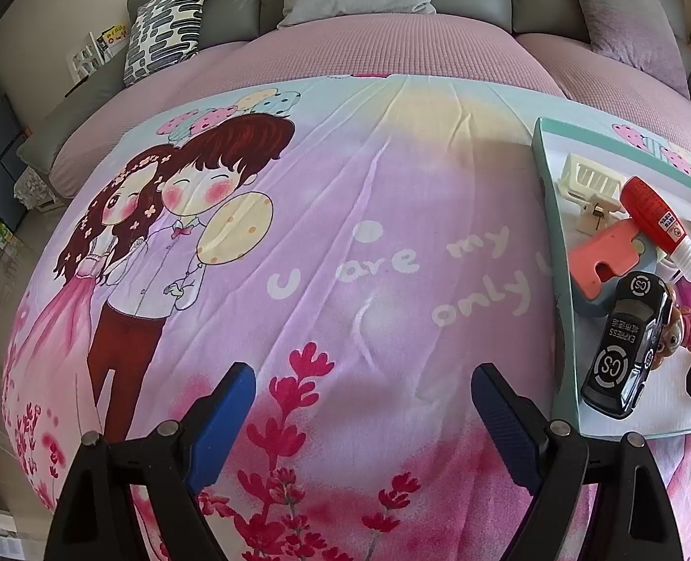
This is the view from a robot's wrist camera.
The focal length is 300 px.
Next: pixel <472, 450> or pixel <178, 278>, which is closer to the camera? Pixel <472, 450>.
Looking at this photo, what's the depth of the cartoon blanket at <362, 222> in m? 0.191 metres.
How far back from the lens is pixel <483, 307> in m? 0.151 metres.
